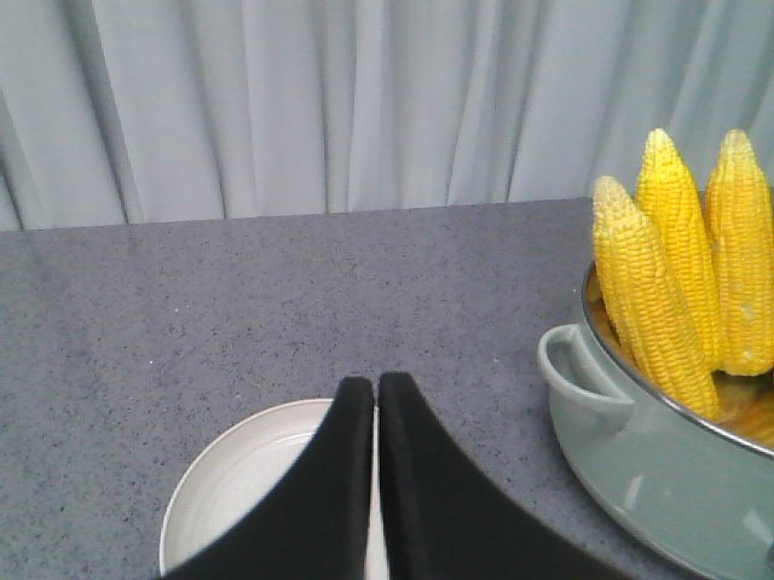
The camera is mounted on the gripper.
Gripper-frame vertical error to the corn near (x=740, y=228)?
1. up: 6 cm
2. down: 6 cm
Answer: 2.
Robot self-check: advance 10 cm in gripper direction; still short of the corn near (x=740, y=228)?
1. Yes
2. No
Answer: 1.
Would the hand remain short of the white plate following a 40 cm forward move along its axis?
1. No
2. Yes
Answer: 1.
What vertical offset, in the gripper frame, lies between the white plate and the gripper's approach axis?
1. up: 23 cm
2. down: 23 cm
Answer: 2.
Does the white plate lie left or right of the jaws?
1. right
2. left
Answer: 2.
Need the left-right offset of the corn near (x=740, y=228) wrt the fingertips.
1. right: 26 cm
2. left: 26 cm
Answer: 1.
